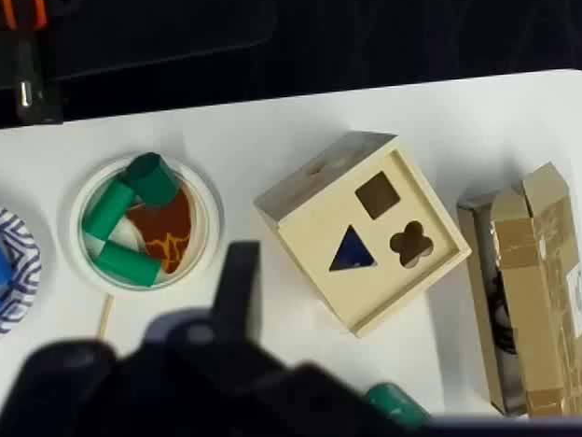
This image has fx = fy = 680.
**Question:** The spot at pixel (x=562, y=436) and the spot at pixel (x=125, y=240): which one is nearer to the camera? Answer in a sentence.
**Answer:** Between the spot at pixel (x=562, y=436) and the spot at pixel (x=125, y=240), the one more in the foreground is the spot at pixel (x=562, y=436).

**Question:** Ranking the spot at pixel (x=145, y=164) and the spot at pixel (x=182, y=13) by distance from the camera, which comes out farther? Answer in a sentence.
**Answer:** Between the spot at pixel (x=145, y=164) and the spot at pixel (x=182, y=13), the object deeper in the scene is the spot at pixel (x=145, y=164).

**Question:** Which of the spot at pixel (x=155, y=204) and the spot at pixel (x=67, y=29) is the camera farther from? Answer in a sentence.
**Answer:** Of the pair the spot at pixel (x=155, y=204) and the spot at pixel (x=67, y=29), the one farther out is the spot at pixel (x=155, y=204).

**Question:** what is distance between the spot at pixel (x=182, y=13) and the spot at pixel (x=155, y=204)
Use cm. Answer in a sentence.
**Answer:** The spot at pixel (x=182, y=13) and the spot at pixel (x=155, y=204) sit about 20.1 centimetres from each other.

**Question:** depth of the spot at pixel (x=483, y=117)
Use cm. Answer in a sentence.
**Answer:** The image puts the spot at pixel (x=483, y=117) at a depth of 80.1 centimetres.

